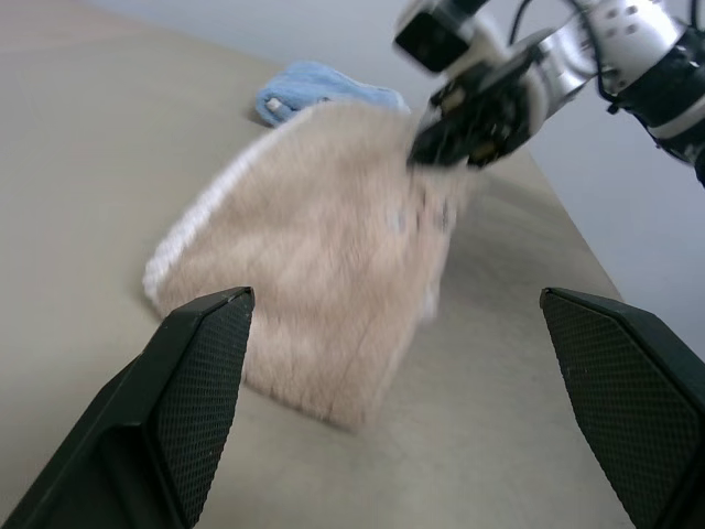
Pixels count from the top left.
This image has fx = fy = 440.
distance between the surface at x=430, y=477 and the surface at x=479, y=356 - 78 millimeters
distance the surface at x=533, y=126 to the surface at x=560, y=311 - 213 millimeters
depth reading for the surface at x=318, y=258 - 203 millimeters
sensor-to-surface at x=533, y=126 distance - 272 millimeters
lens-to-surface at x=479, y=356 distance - 222 millimeters
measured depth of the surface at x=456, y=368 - 209 millimeters
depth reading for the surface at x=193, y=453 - 69 millimeters
